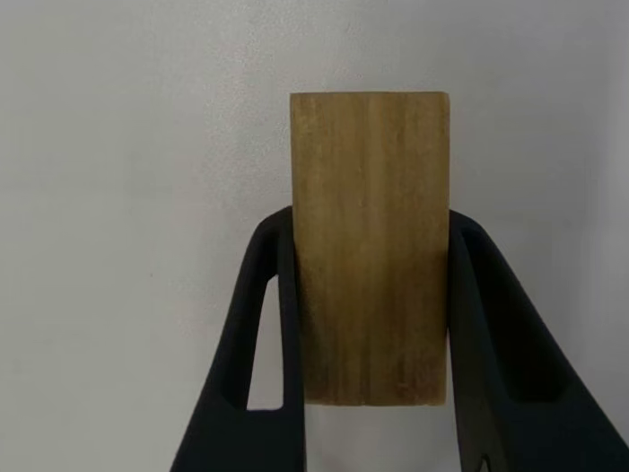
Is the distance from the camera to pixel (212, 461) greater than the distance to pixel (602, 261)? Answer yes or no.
no
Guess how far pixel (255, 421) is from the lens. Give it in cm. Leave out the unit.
7.6
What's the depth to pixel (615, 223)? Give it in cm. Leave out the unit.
13.6
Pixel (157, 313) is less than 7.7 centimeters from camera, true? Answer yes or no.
no
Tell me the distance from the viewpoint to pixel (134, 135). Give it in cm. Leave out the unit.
13.9
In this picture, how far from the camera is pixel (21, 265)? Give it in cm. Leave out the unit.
14.6
